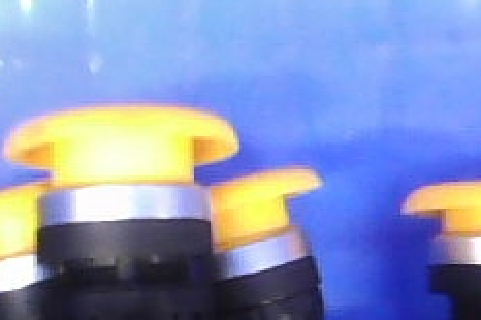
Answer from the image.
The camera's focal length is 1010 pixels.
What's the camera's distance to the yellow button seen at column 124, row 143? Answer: 15.4 centimetres
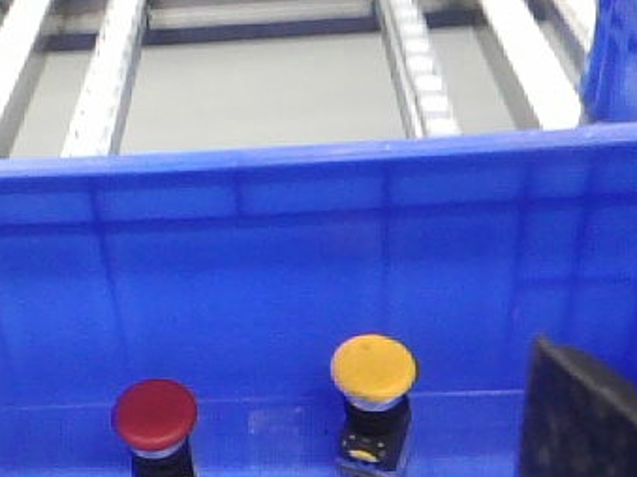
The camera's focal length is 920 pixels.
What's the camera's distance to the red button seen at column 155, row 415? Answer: 41.4 centimetres
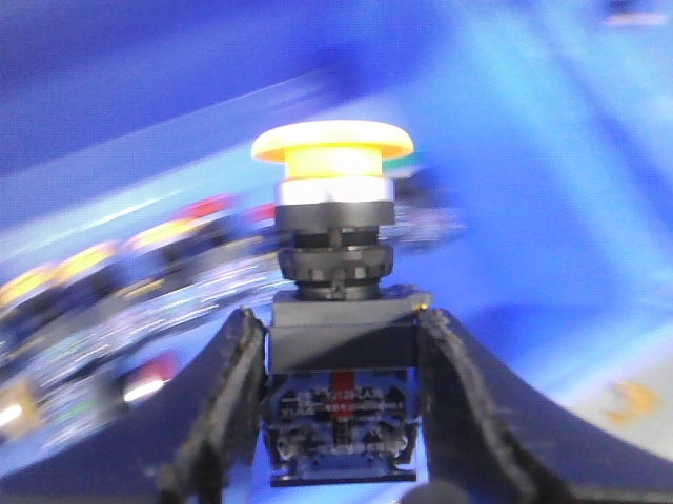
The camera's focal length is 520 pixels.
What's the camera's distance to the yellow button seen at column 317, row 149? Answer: 11.5 centimetres
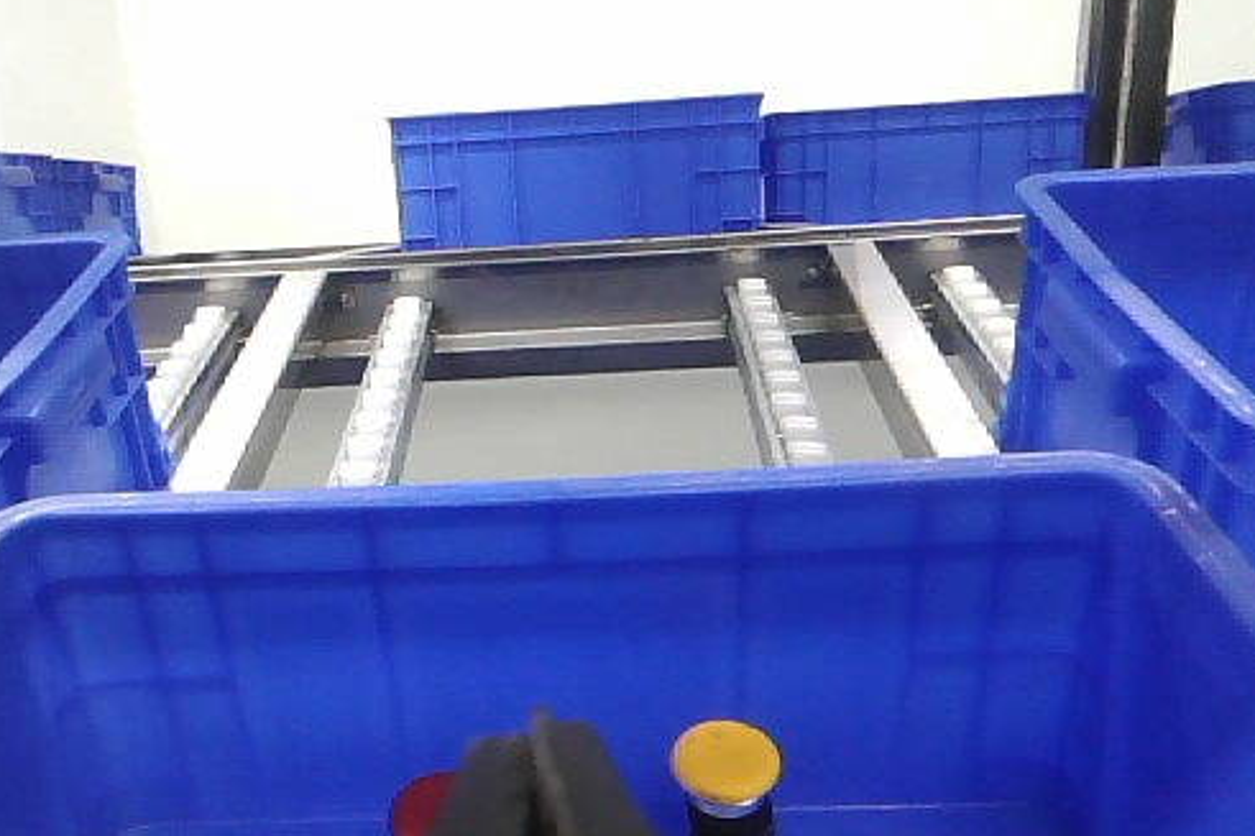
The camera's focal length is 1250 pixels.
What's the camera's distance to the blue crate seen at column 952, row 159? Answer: 163.3 centimetres
